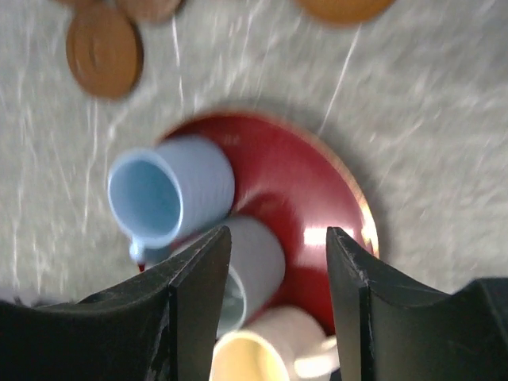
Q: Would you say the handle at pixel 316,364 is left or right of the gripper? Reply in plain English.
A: Should be right.
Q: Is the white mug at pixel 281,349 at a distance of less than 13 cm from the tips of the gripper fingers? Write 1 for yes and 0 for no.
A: 0
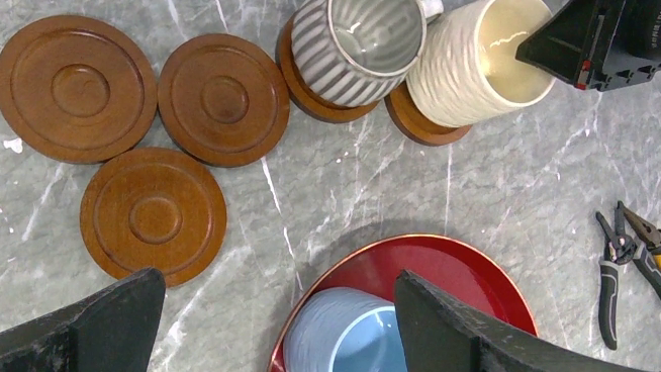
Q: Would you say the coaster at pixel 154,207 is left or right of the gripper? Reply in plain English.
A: Should be left.
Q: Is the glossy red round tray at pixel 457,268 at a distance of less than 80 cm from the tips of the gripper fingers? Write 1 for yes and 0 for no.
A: 1
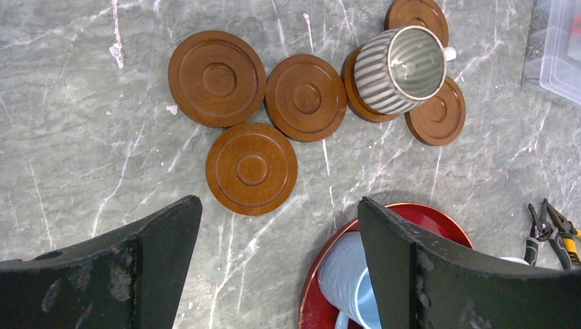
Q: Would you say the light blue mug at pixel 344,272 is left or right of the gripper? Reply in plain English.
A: Should be right.
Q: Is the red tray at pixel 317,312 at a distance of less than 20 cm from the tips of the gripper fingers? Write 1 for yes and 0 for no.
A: 0
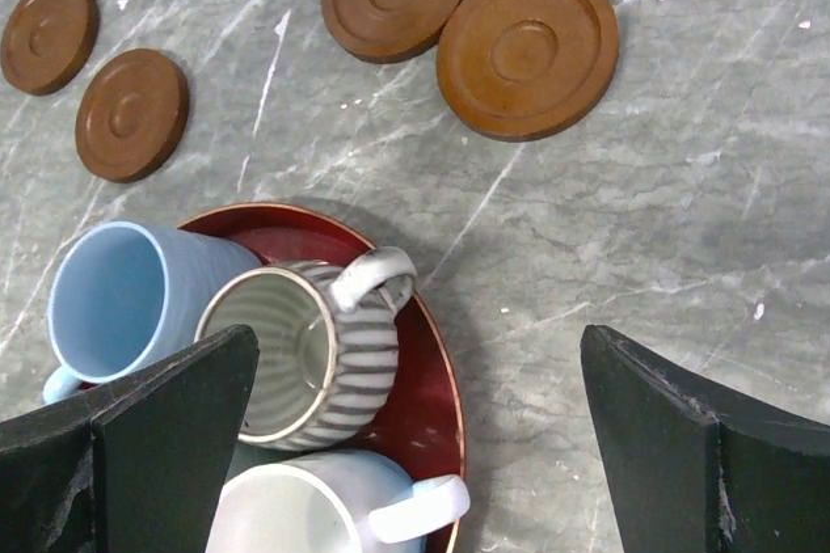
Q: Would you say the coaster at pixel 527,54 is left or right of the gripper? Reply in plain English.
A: Should be right.
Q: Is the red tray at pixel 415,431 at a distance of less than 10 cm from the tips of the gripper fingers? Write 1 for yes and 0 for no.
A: 0
